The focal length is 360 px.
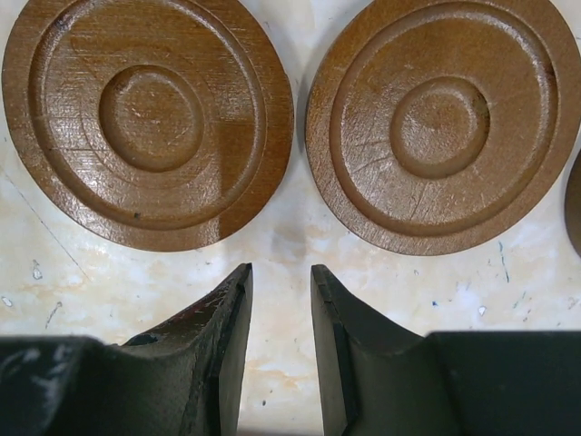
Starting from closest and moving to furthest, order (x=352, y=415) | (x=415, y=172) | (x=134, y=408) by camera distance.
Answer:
(x=134, y=408) → (x=352, y=415) → (x=415, y=172)

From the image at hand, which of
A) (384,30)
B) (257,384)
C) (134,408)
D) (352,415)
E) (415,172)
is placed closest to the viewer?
(134,408)

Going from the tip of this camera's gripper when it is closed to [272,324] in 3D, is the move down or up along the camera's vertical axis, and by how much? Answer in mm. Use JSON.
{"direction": "down", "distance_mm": 33}

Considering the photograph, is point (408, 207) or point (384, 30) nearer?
point (384, 30)

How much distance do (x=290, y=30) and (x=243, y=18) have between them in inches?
0.76

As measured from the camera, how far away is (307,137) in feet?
0.46

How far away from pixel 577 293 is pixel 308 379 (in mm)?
148

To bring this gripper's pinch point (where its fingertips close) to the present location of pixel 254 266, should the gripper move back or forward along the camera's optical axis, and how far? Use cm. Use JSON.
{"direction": "forward", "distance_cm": 2.2}

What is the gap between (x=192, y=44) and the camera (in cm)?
13.0

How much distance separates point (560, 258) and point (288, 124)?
14.9 centimetres

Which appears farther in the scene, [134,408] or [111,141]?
[111,141]

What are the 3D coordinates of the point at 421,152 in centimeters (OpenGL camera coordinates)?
(5.4, 2.9, -14.7)

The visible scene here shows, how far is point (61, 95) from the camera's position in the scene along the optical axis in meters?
0.14

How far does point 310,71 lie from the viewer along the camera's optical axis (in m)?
0.14

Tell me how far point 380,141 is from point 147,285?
12.7cm

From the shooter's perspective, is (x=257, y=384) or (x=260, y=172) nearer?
(x=260, y=172)

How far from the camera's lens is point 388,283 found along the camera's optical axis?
0.18 m

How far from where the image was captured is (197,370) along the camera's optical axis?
0.195ft

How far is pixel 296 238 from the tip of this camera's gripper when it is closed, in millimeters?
22

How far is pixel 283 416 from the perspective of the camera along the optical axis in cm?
20.6

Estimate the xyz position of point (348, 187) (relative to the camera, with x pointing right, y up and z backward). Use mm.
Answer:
(24, 14, -149)

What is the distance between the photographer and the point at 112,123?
142 mm

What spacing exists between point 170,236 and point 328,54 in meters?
0.10

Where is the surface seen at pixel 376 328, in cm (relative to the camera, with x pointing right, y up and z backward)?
(1.9, -2.4, -7.9)

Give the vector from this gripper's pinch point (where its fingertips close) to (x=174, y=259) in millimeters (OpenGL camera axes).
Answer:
(-51, 2, -19)

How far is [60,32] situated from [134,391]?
0.449 feet

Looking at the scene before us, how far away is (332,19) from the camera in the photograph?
13.4cm
